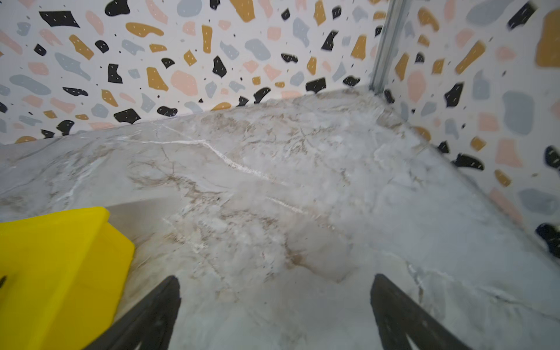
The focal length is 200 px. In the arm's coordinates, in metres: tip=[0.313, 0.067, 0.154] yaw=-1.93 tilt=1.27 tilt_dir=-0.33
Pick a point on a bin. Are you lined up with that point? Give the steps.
Bin: pixel (54, 266)
Spot straight below the gripper: (286, 337)
Offset right in the image ≈ -0.240 m
Offset up in the image ≈ 0.053 m
Image right, in the arm's axes = (cos(yaw), sin(yaw)) = (cos(-1.93), sin(-1.93)) = (-0.352, -0.936)
Image up, in the arm's axes = (-sin(yaw), cos(yaw)) = (0.936, -0.352)
Move = offset right × image right + offset up × image up = -0.240 × (-0.352, -0.936) + 0.053 × (0.936, -0.352) = (0.134, 0.206) m
New position = tip + move = (0.313, 0.067) + (0.134, 0.206) = (0.447, 0.273) m
Distance to move = √(0.134² + 0.206²) = 0.246 m
Lined up (within 0.02 m)? 0.246 ≥ 0.02, so no
